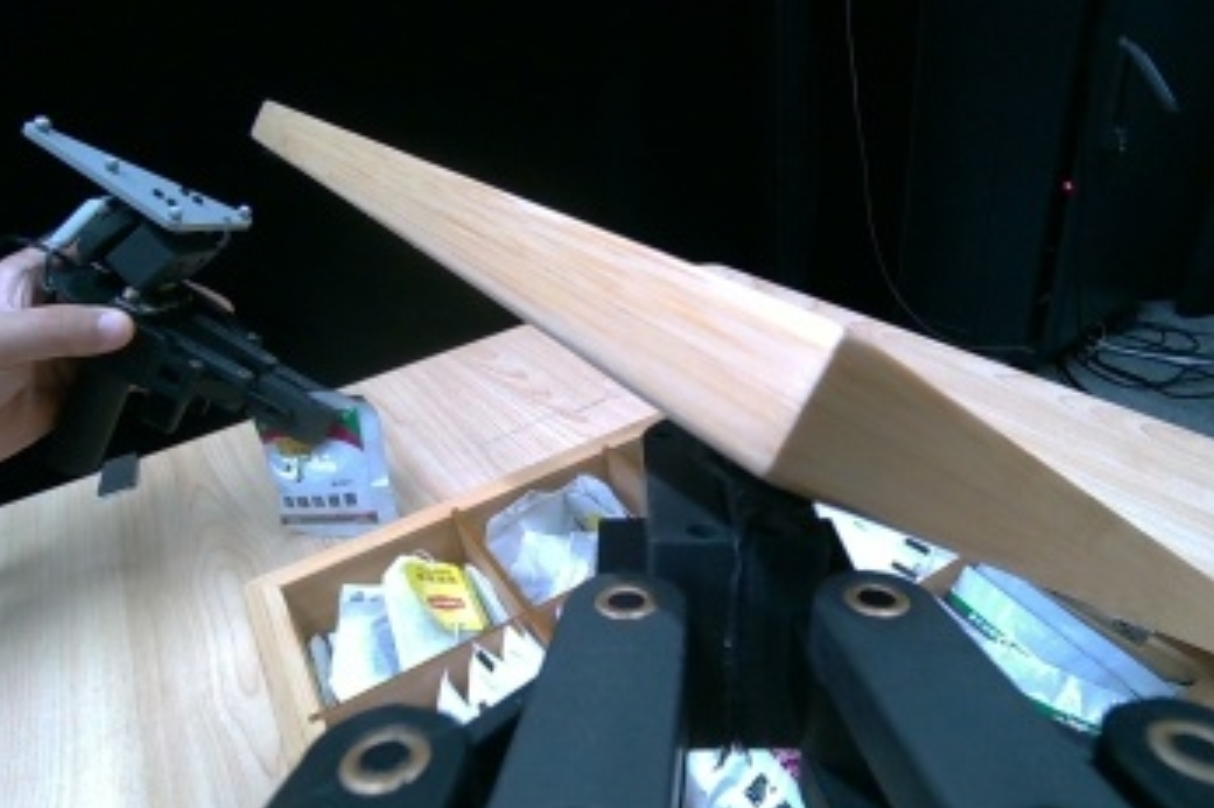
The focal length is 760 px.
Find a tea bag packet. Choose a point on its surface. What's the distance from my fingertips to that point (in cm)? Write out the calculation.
Where the fingertips would meet: pixel (702, 463), depth ≈ 11.2 cm
Tea bag packet: pixel (337, 498), depth ≈ 40.3 cm
Forward = object depth - fingertip depth = 40.3 - 11.2 = 29.1 cm
Right of the fingertips ≈ -17.1 cm
Down from the fingertips ≈ 3.6 cm
Total distance = sqrt(forward^2 + right^2 + down^2) = sqrt(29.1^2 + (-17.1)^2 + 3.6^2) = 33.9 cm
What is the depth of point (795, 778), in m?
0.192
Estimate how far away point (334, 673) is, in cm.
25.3
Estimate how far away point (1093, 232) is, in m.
1.520
